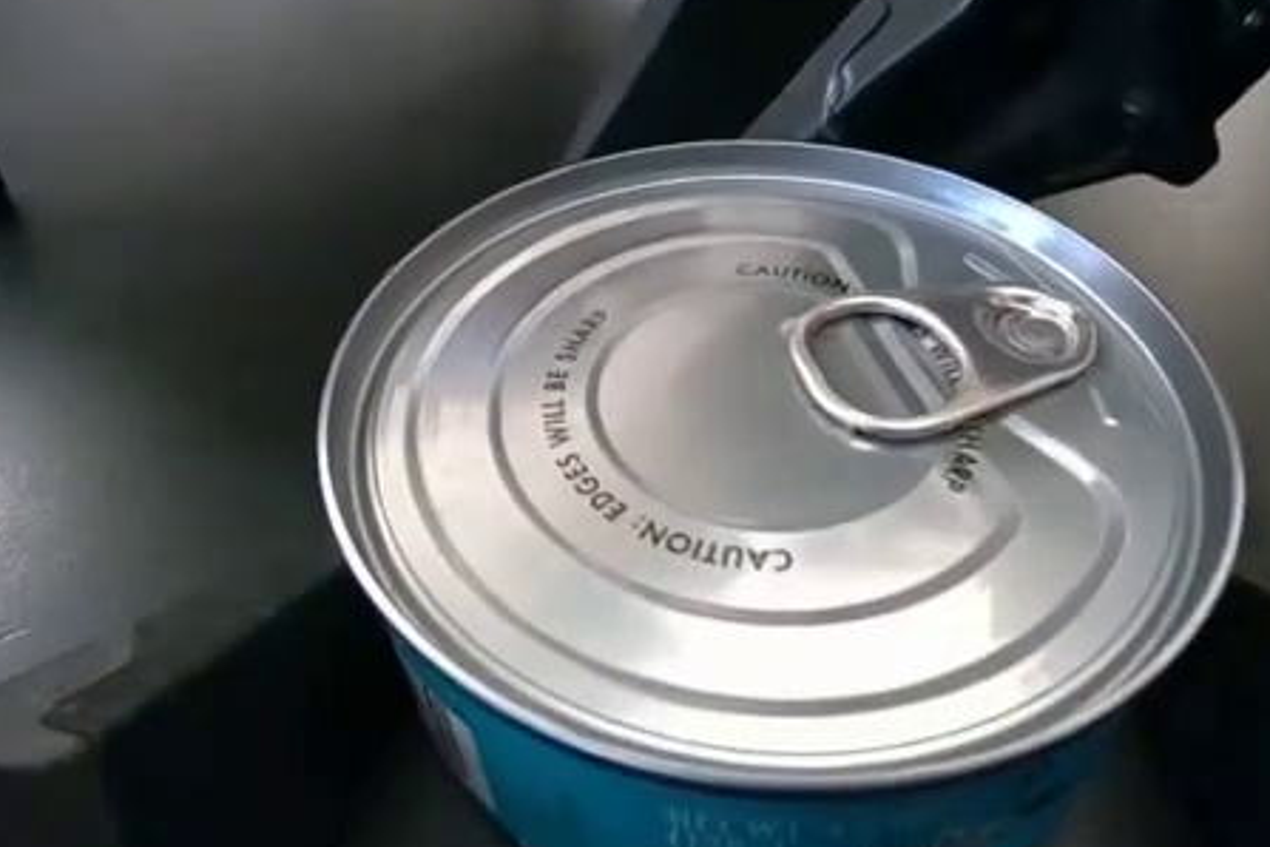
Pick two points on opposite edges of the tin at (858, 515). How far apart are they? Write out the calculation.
Physical size: about 7.6 cm
Endpoints: (330, 515), (1240, 515)
Size in the image = 1240 - 330 = 910 px
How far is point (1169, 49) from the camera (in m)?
0.10
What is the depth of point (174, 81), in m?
0.21
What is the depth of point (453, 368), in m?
0.09
